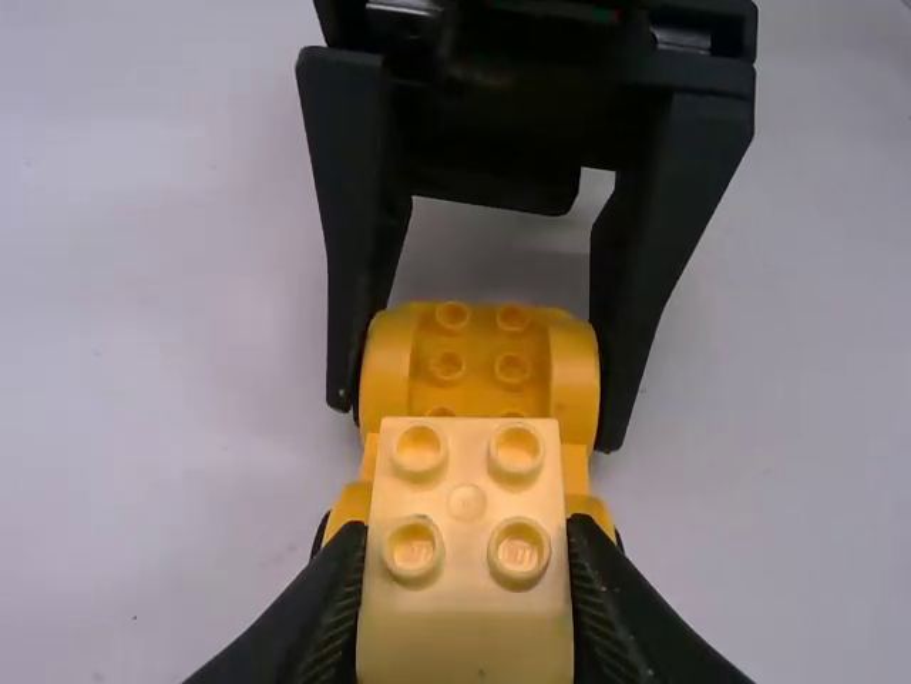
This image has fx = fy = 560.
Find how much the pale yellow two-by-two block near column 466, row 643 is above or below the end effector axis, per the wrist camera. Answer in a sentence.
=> Measured in the wrist cam image, the pale yellow two-by-two block near column 466, row 643's vertical distance from the end effector's aim line is 0.3cm down.
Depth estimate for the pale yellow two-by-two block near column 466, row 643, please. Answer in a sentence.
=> The camera sees the pale yellow two-by-two block near column 466, row 643 at a depth of 8.2cm.
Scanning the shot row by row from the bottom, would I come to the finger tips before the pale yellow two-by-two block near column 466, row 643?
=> No.
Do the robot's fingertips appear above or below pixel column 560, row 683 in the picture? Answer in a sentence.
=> The robot's fingertips appear above pixel column 560, row 683 in the picture.
